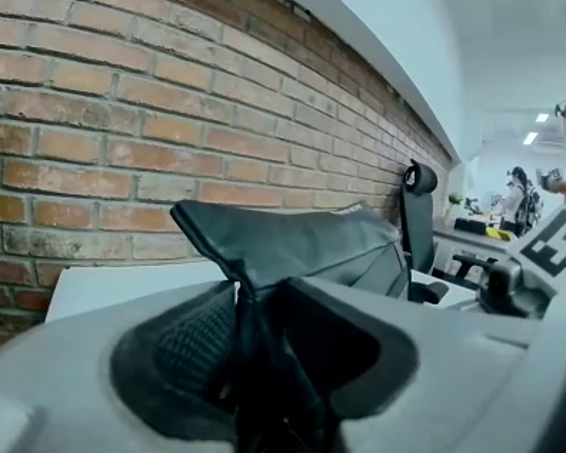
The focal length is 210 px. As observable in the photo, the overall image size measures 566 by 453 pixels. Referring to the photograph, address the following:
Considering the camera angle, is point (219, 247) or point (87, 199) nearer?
point (219, 247)

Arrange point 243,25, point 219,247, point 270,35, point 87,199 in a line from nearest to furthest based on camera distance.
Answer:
point 219,247 → point 87,199 → point 243,25 → point 270,35

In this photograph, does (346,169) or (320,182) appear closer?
(320,182)

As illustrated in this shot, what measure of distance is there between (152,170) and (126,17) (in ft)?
0.96

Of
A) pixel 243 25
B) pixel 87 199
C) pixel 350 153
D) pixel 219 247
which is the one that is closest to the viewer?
pixel 219 247

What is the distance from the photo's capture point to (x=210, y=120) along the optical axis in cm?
38.0

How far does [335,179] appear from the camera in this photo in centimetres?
69.9

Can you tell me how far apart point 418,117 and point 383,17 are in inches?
34.21

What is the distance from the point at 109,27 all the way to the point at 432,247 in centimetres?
165.6

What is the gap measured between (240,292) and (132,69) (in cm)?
40.6

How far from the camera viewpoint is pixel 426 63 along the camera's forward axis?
76.7 cm

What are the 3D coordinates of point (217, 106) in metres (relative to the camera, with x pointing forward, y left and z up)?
(0.379, 0.132, 0.242)

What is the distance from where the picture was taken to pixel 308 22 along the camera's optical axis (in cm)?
44.2

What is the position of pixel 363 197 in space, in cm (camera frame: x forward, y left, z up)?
(86.0, -33.2, 10.9)

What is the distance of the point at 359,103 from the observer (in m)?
0.69

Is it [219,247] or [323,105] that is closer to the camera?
[219,247]

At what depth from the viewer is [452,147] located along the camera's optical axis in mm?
1546

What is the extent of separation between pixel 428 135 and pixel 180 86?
5.533ft

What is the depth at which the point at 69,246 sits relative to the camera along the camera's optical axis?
0.28 metres

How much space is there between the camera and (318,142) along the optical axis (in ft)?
1.96

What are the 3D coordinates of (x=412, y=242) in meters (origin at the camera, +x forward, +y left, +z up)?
(0.980, -0.616, -0.093)

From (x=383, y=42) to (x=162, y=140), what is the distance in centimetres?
68.9

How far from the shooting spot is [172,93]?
0.31 metres
